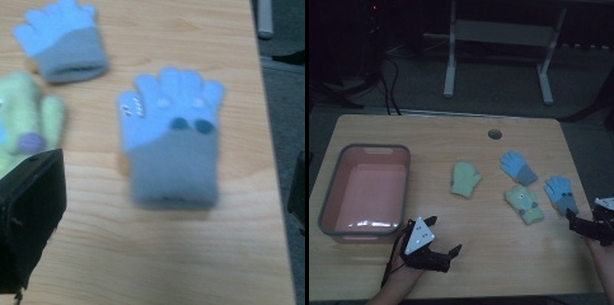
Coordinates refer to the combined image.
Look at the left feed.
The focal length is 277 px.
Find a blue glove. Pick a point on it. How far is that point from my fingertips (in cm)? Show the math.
Where the fingertips would meet: at (171, 168), depth ≈ 11.2 cm
Blue glove: at (169, 138), depth ≈ 19.7 cm
Ahead = object depth - fingertip depth = 19.7 - 11.2 = 8.5 cm
Right of the fingertips ≈ 0.5 cm
Down from the fingertips ≈ -1.6 cm
Straight-line distance = sqrt(ahead^2 + right^2 + down^2) = sqrt(8.5^2 + 0.5^2 + (-1.6)^2) = 8.7 cm
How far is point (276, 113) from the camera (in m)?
1.061
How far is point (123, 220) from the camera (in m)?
0.176
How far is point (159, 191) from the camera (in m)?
0.168
